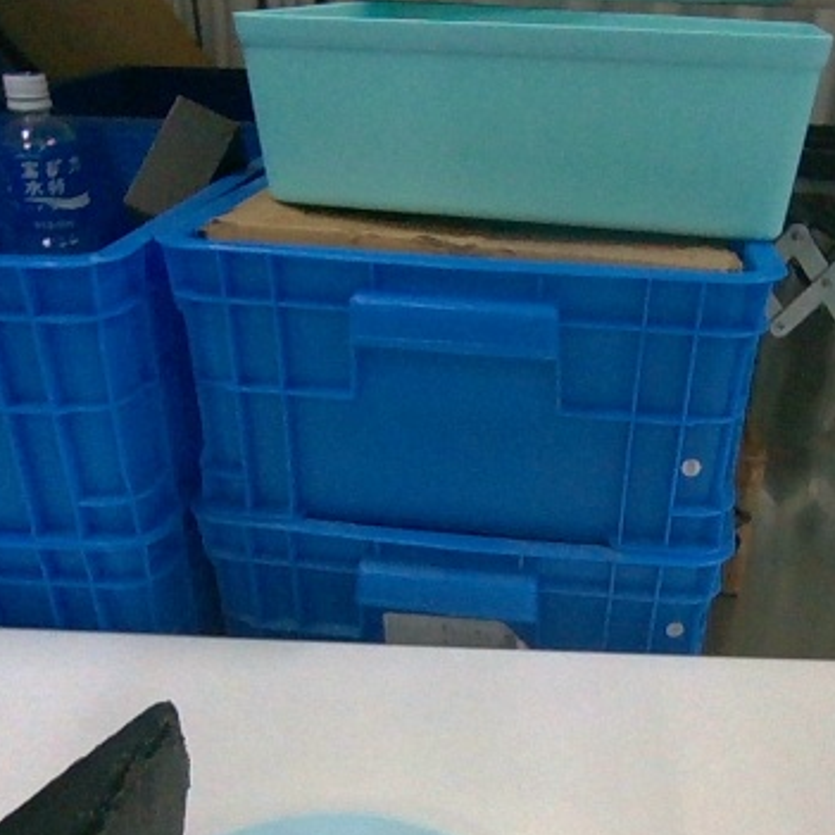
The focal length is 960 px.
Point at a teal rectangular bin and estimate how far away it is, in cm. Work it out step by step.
Location: (526, 115)
Edges: (253, 101), (804, 133)
Size in pixels = √((804 - 253)² + (133 - 101)²) = 552 px
Actual size ≈ 29.7 cm
Depth = focal length · actual size / size in pixels = 960 · 29.7 / 552 = 51.7 cm
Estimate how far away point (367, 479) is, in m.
0.532
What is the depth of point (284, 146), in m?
0.537
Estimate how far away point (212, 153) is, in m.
0.624
